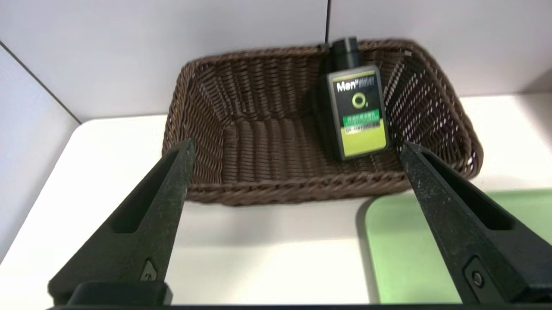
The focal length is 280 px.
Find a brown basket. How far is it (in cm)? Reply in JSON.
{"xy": [246, 109], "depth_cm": 40.0}
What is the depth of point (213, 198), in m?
0.243
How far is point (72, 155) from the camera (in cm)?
41.7
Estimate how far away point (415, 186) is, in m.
0.112
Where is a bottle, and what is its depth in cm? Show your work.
Position in the image: (355, 111)
Opposite edges: (343, 38), (364, 155)
Apparent size = sqrt((364 - 343)^2 + (155 - 38)^2) = 119 px
True size: about 13.4 cm
Distance = focal length * true size / apparent size = 280 * 13.4 / 119 = 31.5 cm
